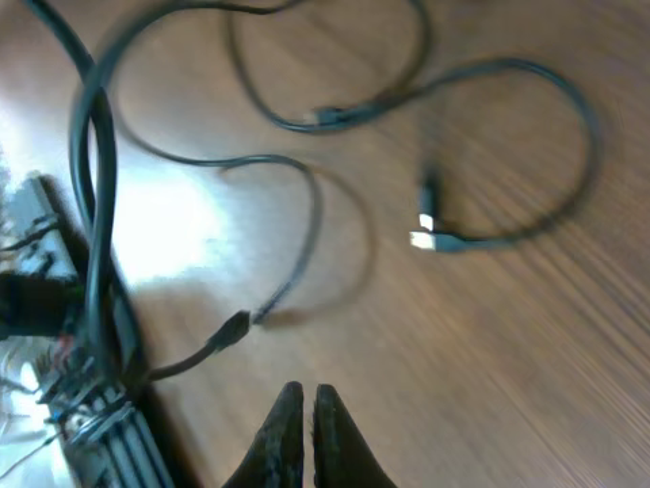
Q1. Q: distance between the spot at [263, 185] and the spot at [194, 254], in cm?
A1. About 9.8 cm.

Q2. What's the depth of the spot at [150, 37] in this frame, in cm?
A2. About 51.7 cm.

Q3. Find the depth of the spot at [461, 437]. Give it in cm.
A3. About 29.7 cm.

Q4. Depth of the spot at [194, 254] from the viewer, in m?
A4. About 0.425 m.

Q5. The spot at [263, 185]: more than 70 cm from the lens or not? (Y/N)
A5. N.

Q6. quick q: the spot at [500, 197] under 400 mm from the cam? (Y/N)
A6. Y.

